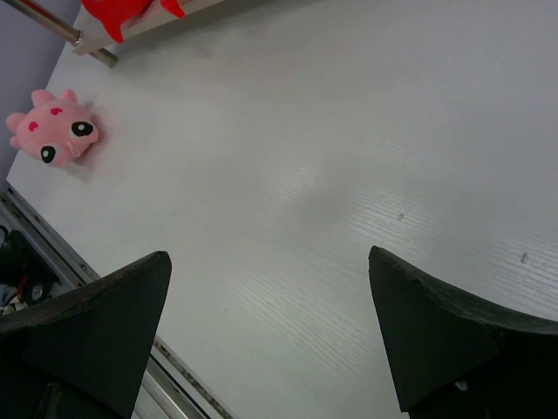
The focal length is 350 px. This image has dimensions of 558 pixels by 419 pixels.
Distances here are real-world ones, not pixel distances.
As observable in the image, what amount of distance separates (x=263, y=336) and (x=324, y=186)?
15.7cm

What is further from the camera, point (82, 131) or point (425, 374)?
point (82, 131)

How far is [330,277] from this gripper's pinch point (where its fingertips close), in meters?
0.176

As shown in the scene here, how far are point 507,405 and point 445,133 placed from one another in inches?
10.44

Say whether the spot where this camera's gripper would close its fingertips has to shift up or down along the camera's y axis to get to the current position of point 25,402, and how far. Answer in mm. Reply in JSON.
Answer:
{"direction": "down", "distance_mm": 18}

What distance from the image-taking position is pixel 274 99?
0.394 meters

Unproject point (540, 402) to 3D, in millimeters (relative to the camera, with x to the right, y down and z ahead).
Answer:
(42, 31, 55)

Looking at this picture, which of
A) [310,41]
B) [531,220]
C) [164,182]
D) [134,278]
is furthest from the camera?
[164,182]

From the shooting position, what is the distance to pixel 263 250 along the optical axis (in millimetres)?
356

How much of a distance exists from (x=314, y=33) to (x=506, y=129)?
0.747ft

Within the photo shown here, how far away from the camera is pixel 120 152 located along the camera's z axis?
1.753 feet

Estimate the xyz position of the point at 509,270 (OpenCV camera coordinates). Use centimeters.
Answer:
(16.4, 4.2, 24.4)

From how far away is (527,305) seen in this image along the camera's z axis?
23.5 cm

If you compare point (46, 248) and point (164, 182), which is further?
point (46, 248)

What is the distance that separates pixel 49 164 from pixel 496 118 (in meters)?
0.588

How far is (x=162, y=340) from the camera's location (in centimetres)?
40.3

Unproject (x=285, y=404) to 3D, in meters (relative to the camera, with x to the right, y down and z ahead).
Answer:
(0.004, 0.173, 0.308)

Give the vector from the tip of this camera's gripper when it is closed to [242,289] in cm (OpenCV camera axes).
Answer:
(-3.4, 6.1, 21.0)

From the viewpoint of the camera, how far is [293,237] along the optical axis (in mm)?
342

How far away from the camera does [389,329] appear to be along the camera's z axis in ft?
0.397

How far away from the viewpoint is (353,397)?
28.0cm

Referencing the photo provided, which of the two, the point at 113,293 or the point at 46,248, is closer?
the point at 113,293

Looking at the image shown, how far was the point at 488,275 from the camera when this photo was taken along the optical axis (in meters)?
0.250

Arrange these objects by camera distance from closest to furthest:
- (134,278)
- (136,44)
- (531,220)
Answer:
(134,278)
(531,220)
(136,44)

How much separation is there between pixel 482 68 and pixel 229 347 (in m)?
0.346

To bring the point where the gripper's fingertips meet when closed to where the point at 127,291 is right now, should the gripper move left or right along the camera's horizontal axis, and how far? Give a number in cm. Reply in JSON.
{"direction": "left", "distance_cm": 4.3}

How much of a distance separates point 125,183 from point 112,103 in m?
0.168
